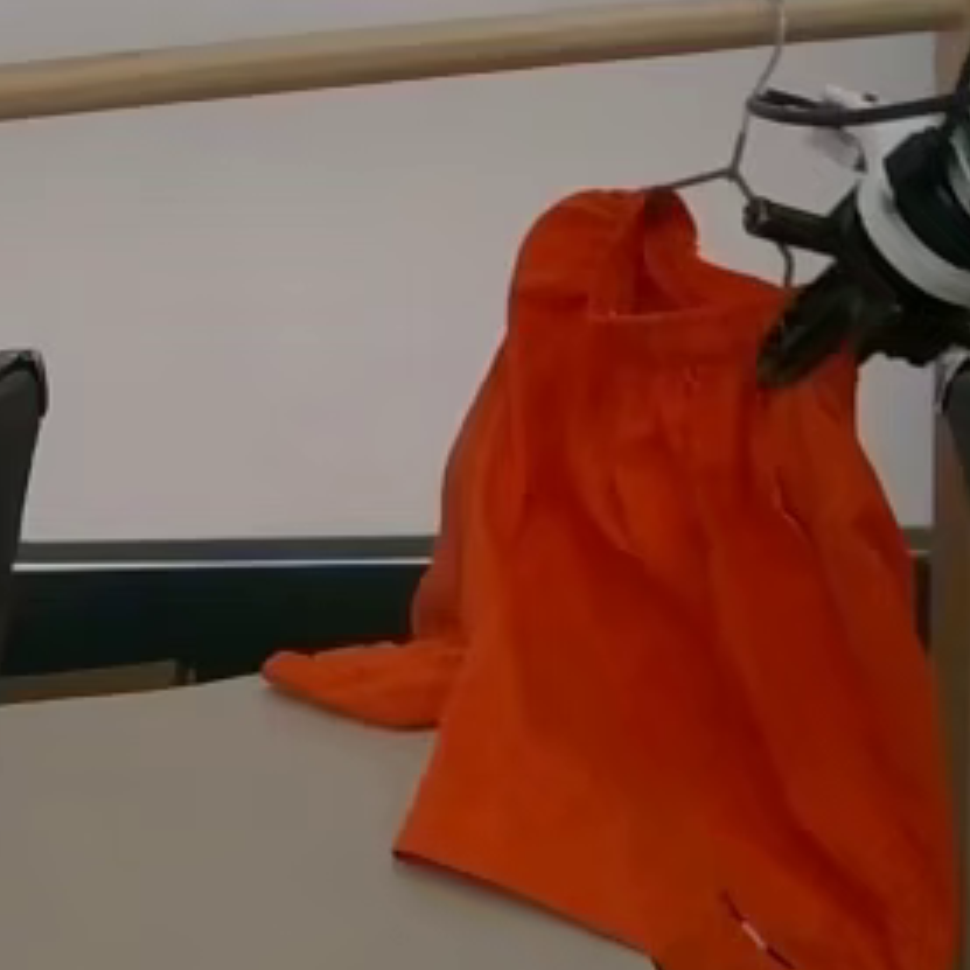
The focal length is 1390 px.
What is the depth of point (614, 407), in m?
0.611
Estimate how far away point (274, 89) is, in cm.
66.4
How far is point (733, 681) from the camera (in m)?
0.577
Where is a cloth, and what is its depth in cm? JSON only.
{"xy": [663, 660], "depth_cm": 59.1}
